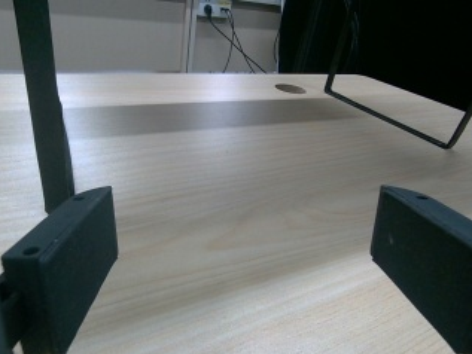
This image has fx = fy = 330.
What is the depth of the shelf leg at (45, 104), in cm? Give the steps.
Real size ≈ 1.4 cm
Endpoints: (30, 107), (60, 102)
Size in the image = √((60 - 30)² + (107 - 102)²) = 30 px
Depth = focal length · real size / size in the image = 330 · 1.4 / 30 = 15.4 cm
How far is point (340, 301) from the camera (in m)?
0.19
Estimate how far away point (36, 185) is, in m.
0.25
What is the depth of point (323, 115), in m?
0.49
